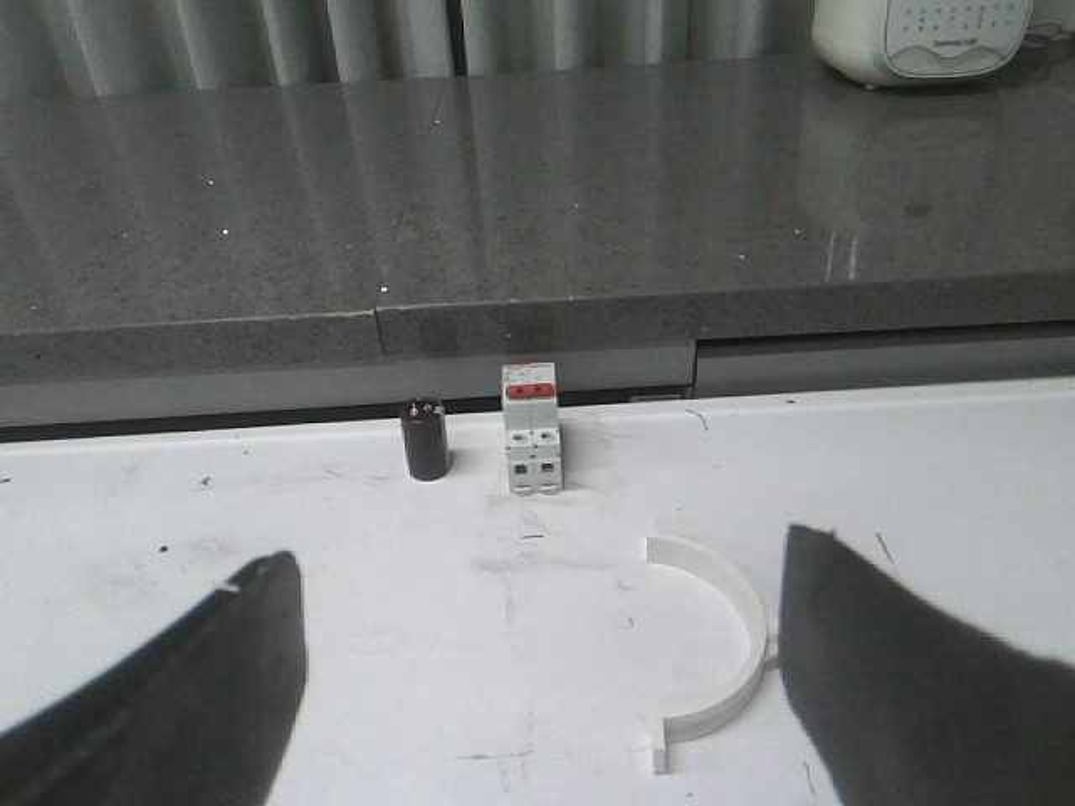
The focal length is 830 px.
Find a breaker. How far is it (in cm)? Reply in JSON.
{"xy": [528, 385], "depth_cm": 52.3}
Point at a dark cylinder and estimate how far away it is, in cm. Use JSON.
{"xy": [420, 415], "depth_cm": 53.8}
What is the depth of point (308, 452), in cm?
59.7
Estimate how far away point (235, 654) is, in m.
0.09
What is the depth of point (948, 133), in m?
0.79
